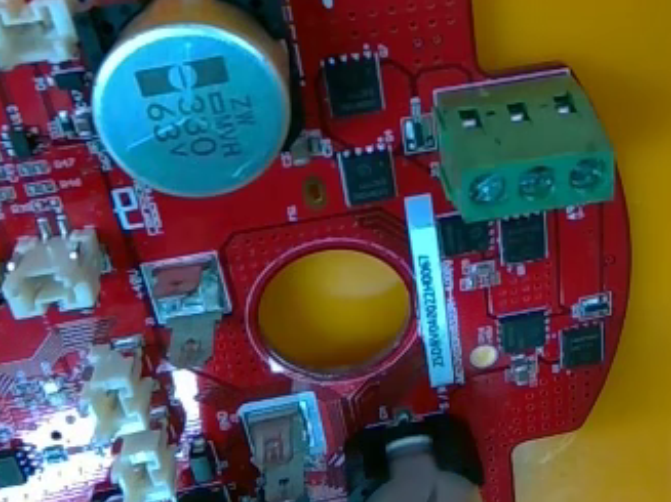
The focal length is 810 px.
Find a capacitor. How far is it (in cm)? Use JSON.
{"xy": [193, 91], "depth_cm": 6.7}
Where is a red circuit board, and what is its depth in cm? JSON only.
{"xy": [419, 17], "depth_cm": 8.3}
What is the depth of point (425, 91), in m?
0.086
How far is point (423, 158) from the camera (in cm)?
8.9
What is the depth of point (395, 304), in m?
0.102
